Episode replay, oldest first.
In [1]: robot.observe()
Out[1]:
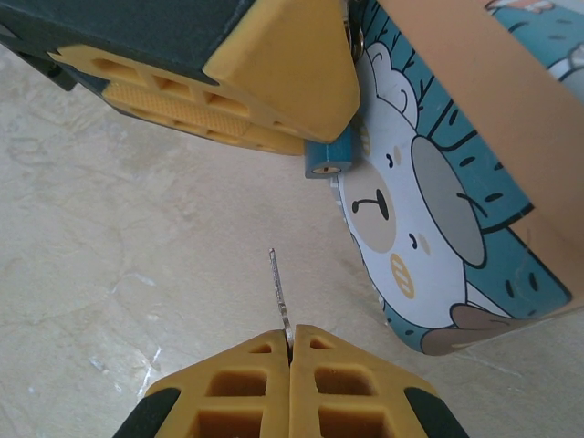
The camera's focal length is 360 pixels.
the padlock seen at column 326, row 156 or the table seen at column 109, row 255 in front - the padlock
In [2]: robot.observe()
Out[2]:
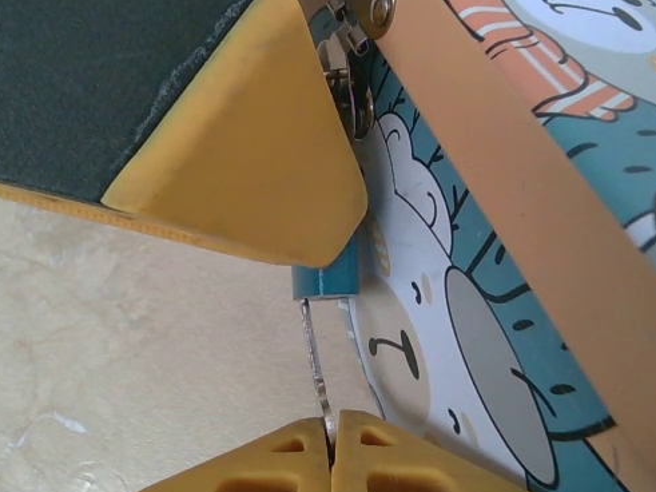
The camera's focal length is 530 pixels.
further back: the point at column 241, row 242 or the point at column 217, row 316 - the point at column 217, row 316
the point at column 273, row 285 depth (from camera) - 0.193 m
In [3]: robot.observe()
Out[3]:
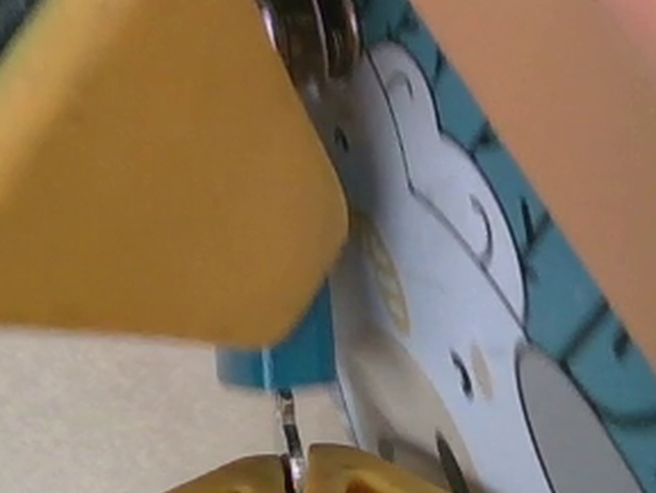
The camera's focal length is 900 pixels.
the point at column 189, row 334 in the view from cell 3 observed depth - 0.073 m
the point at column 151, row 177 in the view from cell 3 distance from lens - 0.062 m
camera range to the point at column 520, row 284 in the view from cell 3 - 0.072 m
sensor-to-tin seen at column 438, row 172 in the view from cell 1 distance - 0.077 m
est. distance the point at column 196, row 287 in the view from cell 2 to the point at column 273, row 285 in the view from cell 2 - 0.030 m
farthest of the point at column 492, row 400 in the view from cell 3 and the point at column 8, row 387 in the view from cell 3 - the point at column 8, row 387 in the view from cell 3
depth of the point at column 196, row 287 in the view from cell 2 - 0.199 m
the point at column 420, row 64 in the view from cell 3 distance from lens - 0.077 m
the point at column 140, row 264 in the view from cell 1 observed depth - 0.199 m
